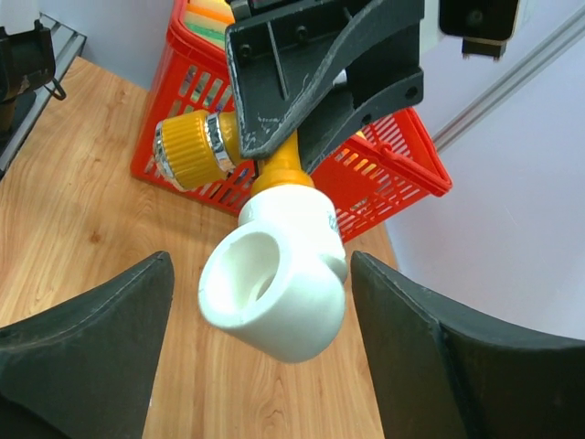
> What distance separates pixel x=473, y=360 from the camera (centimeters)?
approx. 6.8 centimeters
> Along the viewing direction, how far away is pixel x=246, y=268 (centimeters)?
approx. 12.0 centimeters
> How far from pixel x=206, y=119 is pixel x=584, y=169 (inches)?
approx. 27.0 inches
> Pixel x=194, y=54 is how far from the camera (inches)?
approx. 15.4 inches
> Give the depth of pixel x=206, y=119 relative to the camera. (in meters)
approx. 0.190 meters
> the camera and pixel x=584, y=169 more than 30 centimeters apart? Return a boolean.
true
